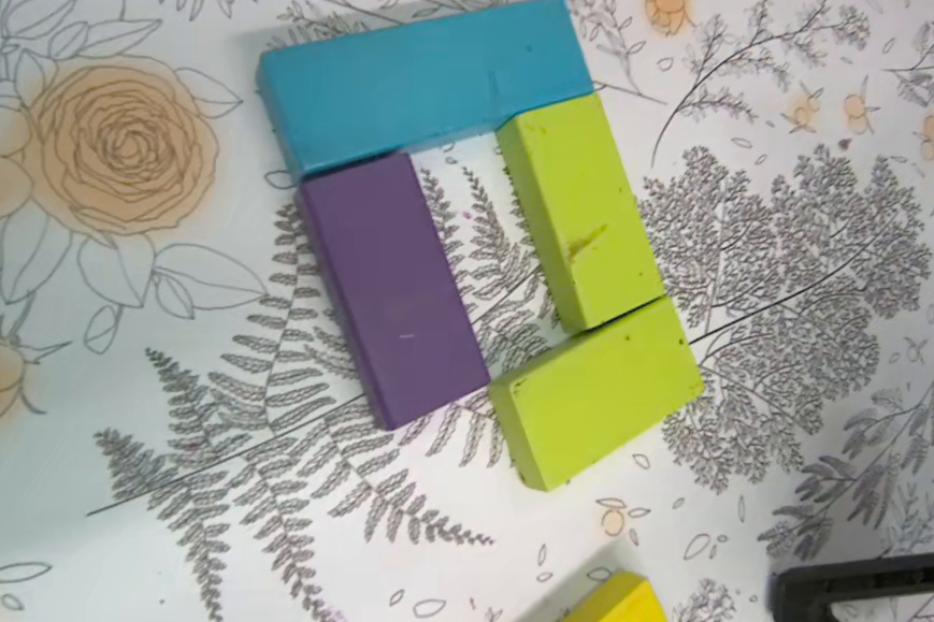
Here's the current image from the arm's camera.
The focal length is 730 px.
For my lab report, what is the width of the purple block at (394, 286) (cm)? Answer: 3.0cm
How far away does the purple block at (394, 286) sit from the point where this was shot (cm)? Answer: 17.9cm
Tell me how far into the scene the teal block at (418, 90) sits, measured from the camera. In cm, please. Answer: 18.9cm
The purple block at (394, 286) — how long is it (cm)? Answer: 6.0cm
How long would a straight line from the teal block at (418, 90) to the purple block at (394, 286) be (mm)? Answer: 49mm
